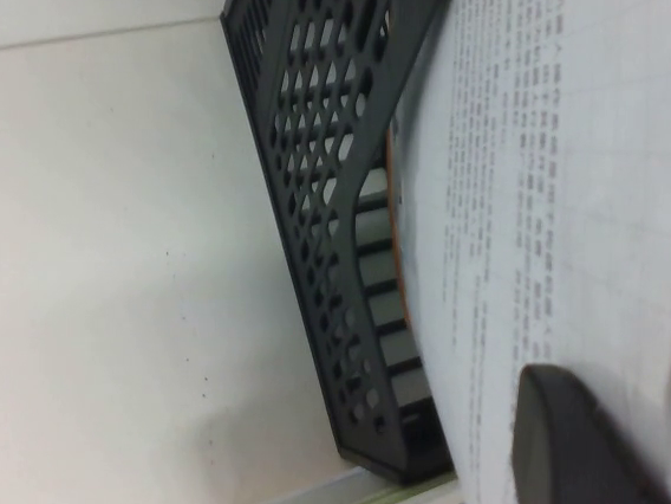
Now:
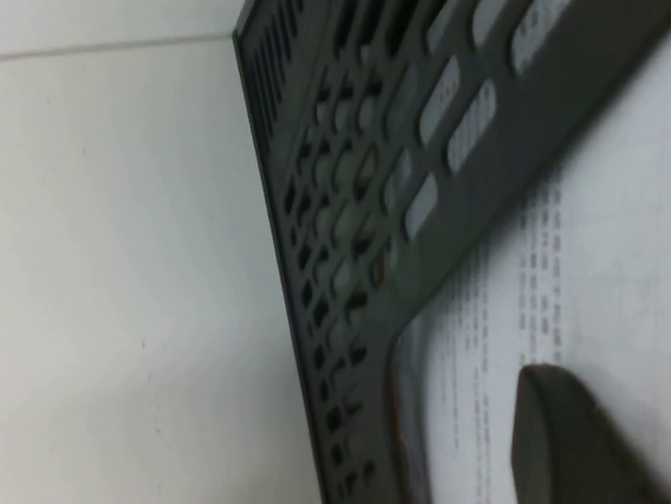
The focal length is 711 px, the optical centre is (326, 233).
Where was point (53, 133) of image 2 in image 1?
[71, 102]
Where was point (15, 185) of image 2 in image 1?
[44, 145]
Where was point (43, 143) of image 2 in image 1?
[63, 111]
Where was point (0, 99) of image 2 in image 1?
[27, 78]
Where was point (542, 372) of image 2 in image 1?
on the gripper
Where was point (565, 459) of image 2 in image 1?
on the gripper
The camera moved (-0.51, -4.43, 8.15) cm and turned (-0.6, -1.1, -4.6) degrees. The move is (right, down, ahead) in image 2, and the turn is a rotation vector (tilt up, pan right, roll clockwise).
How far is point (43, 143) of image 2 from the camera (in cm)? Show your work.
Match in image 1: (63, 111)
Lens distortion: small
With the camera's turn undone = (63, 111) rotated by (0.6, 1.1, 4.6) degrees = (89, 84)
Disparity in y = 84 − 143 = -59 px
Pixels from centre = 84 − 233 = -149 px
Depth = (focal length × move down − pixels from centre × move ahead) / disparity = (711 × (-4.43) − (-149) × 8.15) / (-59) = (-3149.73 − (-1214.35)) / (-59) = -1935.38 / (-59) = 32.8 cm
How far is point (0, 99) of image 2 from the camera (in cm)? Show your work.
Match in image 1: (27, 78)
Lens distortion: small
With the camera's turn undone = (27, 78) rotated by (0.6, 1.1, 4.6) degrees = (56, 49)
Disparity in x = 56 − 0 = 56 px
Pixels from centre = 56 − 326 = -270 px
Depth = (focal length × move right − pixels from centre × move ahead) / disparity = (711 × (-0.51) − (-270) × 8.15) / 56 = (-362.61 − (-2200.5)) / 56 = 1837.89 / 56 = 32.8 cm
